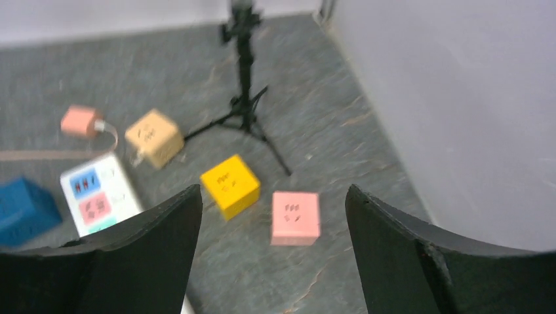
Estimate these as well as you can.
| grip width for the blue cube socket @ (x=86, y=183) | 1.4 inches |
